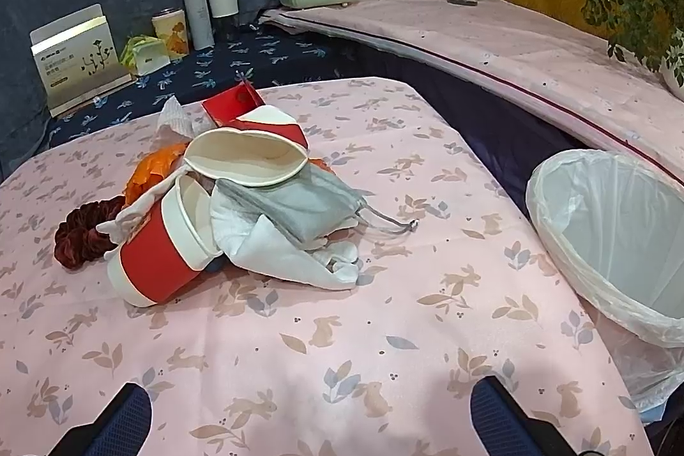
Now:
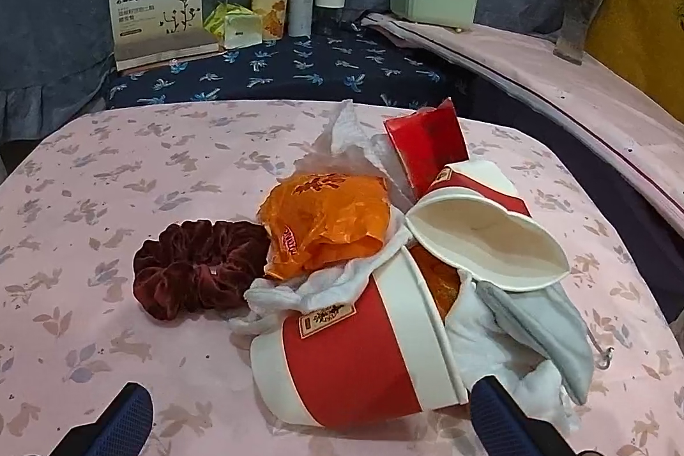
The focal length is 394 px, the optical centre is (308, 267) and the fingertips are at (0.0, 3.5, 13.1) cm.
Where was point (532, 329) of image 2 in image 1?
[258, 202]
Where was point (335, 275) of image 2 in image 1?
[137, 203]
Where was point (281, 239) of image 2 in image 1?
[126, 197]
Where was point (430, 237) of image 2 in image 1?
[206, 166]
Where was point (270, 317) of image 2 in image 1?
[117, 242]
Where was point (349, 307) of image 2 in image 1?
[140, 217]
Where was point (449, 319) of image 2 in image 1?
[210, 211]
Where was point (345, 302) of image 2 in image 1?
[135, 213]
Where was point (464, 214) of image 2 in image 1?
[237, 146]
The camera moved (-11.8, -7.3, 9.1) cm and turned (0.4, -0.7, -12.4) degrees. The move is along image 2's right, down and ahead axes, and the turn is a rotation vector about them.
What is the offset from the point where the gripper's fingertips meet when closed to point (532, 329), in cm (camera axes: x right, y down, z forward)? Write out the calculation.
Match in image 1: (258, 202)
Lens distortion: too large to triangulate
Depth by eye ~ 14.8 cm
Right of the camera ~ 9.6 cm
Down from the camera ~ 2.6 cm
From the fingertips = (right, down, depth) - fingertips = (9.6, 2.6, 14.8) - (0.0, 3.5, 13.1) = (9.6, -0.9, 1.7) cm
Would closing now pinch that exact spot? no
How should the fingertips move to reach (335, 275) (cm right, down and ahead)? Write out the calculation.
Match in image 1: (137, 203)
Lens distortion: too large to triangulate
Depth by eye ~ 17.2 cm
Right of the camera = (x - centre x) * depth / focal length = (335 - 308) * 17.2 / 394 = 1.2 cm
Down from the camera = (y - centre y) * depth / focal length = (275 - 267) * 17.2 / 394 = 0.3 cm
From the fingertips = (right, down, depth) - fingertips = (1.2, 0.3, 17.2) - (0.0, 3.5, 13.1) = (1.2, -3.2, 4.1) cm
Would closing now pinch that exact spot? no
